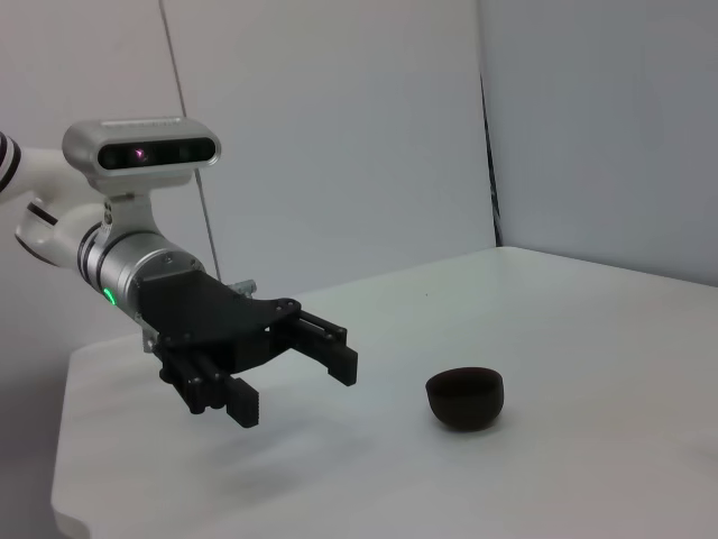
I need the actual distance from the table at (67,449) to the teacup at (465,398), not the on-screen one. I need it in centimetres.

I'd say 30.9 cm.

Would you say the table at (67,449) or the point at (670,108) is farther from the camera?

The point at (670,108) sits farther back.

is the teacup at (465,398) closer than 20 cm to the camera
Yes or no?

no

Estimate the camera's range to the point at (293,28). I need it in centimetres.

Its depth is about 82.4 cm.

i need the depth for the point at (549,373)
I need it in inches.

That's 21.0 in.

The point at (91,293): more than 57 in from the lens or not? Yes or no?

no

